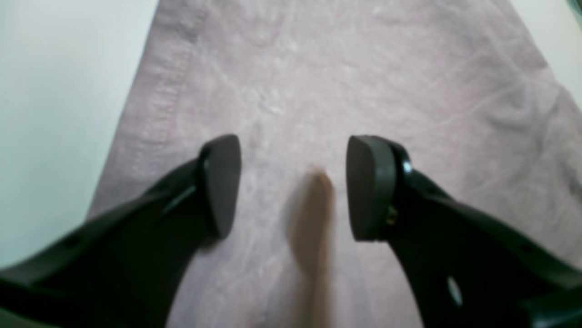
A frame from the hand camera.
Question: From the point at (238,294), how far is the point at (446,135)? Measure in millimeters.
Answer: 169mm

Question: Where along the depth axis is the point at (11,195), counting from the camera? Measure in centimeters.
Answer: 9.7cm

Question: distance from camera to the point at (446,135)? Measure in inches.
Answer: 7.0in

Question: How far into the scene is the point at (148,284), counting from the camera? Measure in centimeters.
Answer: 6.7cm

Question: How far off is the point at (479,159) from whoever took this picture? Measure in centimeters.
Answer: 18.7cm

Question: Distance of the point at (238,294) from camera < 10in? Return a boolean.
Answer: true

